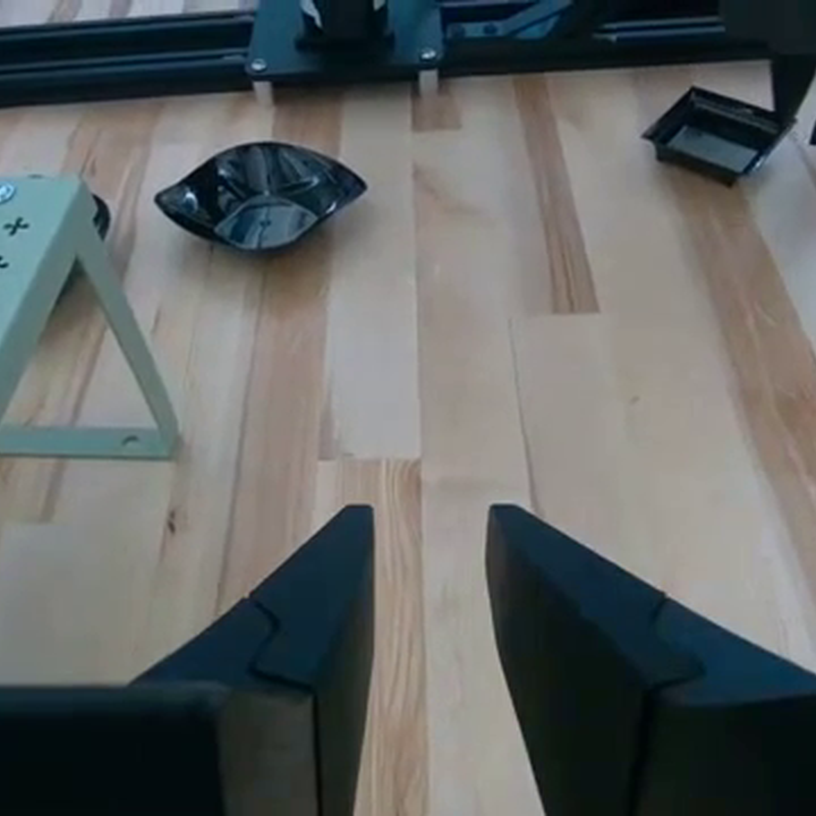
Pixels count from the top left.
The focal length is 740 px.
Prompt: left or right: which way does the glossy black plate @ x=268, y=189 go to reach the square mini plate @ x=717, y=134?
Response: right

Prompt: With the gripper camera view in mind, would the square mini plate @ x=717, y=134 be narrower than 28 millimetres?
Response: no

